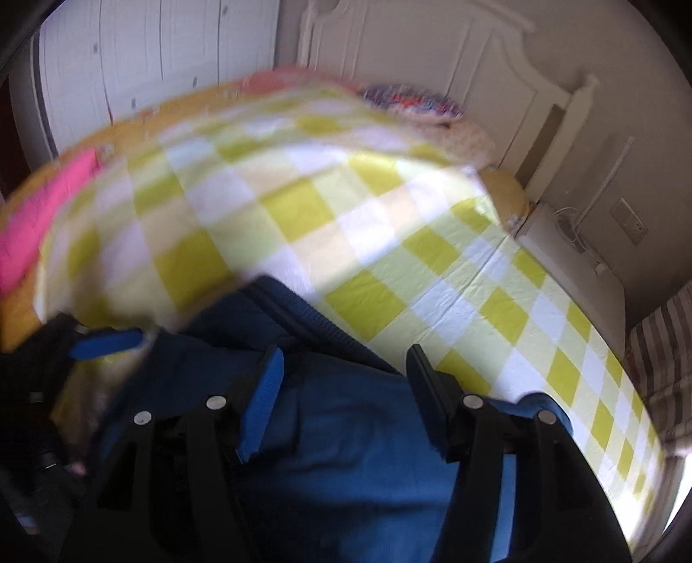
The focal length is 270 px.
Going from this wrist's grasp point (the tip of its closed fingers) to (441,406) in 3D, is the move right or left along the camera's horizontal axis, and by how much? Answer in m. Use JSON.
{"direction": "right", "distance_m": 0.031}

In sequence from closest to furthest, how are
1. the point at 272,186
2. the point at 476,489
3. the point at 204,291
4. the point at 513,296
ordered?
the point at 476,489 → the point at 204,291 → the point at 272,186 → the point at 513,296

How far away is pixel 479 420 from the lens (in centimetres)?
6.6

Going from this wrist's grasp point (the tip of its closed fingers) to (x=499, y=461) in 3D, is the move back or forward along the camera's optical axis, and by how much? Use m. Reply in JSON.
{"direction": "back", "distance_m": 0.080}

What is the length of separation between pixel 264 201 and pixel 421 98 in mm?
745

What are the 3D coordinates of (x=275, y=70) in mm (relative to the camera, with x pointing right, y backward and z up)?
(-389, -1085, 1189)

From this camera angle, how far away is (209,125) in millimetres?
291

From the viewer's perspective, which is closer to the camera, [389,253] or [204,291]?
[204,291]

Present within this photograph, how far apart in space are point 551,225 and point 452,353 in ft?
2.54

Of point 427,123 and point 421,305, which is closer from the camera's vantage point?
point 421,305

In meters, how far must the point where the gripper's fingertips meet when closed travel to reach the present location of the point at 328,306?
0.10

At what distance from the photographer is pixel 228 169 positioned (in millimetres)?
230

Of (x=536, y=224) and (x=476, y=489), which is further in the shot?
(x=536, y=224)

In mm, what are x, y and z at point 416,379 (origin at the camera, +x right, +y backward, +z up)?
(29, -102, -38)

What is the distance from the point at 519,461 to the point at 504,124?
104.1 cm

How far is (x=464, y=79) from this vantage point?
0.70 metres

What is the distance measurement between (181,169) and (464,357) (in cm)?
34.9

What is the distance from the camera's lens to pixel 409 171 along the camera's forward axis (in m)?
0.29

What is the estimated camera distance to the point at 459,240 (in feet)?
1.00

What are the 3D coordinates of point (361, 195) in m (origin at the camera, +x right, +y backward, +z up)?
(0.016, -0.258, 0.090)

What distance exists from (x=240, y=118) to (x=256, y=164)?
0.15 meters

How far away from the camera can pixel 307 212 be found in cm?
23.2

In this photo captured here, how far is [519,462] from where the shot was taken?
2.24 inches

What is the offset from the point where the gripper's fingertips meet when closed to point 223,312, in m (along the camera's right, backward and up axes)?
(-0.093, -0.057, 0.016)

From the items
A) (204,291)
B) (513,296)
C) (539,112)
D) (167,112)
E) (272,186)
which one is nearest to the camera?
(204,291)

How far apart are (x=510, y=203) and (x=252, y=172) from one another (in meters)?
0.76

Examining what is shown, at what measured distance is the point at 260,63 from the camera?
55.07 inches
